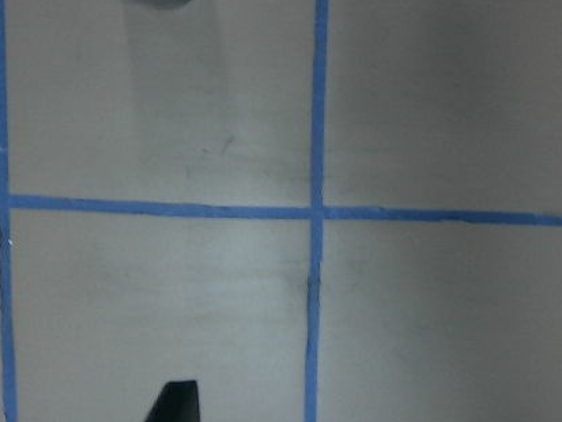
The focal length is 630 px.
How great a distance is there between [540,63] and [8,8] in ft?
1.319

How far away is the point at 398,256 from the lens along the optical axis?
497 mm

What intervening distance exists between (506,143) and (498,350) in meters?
0.169

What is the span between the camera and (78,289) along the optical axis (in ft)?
1.701

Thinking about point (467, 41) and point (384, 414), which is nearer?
point (467, 41)

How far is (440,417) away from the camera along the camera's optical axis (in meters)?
0.521

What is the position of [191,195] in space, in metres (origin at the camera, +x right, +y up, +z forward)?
(-0.069, 0.013, 0.498)

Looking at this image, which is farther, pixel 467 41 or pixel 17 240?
pixel 17 240

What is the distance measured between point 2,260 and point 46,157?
90 mm

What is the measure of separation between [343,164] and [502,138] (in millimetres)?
125

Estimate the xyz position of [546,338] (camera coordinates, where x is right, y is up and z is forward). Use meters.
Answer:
(0.215, -0.104, 0.502)

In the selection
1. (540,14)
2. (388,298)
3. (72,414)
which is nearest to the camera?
(540,14)

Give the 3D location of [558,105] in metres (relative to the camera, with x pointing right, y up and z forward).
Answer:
(0.214, 0.081, 0.464)

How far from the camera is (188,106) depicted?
0.484m

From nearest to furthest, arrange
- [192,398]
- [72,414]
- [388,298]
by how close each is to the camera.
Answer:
1. [192,398]
2. [388,298]
3. [72,414]

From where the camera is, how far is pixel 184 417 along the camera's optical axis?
139 mm

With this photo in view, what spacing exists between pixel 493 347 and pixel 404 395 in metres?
0.082

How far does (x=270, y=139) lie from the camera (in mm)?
485

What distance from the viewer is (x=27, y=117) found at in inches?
19.43

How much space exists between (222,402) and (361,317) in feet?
0.434

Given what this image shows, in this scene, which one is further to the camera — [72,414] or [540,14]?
[72,414]

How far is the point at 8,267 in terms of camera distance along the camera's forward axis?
0.518 m

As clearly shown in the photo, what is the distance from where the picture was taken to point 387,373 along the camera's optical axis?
517mm
